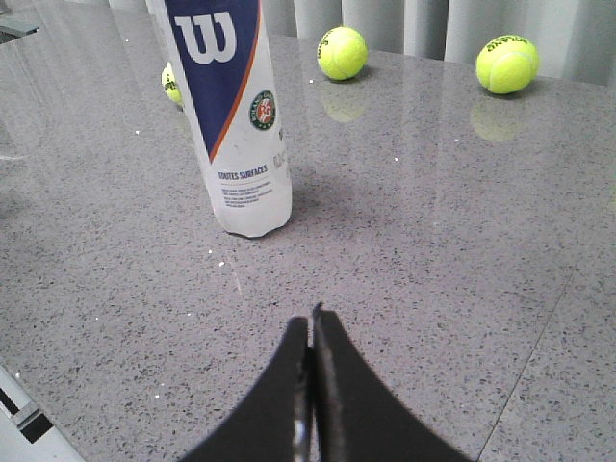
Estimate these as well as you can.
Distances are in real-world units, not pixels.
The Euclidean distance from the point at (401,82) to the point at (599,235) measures 13 in.
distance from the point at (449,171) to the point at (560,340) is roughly 8 in
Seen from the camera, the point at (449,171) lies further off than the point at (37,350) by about 4 in.
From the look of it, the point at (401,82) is 24 in from the camera.
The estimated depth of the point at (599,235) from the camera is 14 in.
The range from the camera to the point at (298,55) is 28 in.
